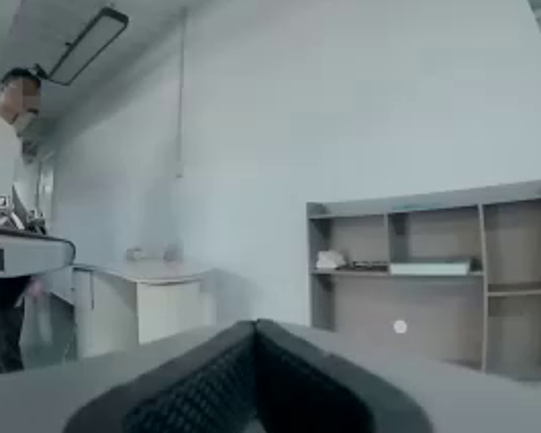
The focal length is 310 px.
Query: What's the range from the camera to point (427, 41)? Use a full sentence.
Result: Seen from the camera, point (427, 41) lies at a depth of 1.02 m.
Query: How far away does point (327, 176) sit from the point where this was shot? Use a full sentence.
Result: The picture puts point (327, 176) at a depth of 1.29 m.
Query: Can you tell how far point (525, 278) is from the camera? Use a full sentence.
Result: The distance from the camera to point (525, 278) comes out to 0.85 m.
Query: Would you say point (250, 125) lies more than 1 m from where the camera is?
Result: yes
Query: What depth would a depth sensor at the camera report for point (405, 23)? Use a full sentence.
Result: The camera sees point (405, 23) at a depth of 1.06 m.
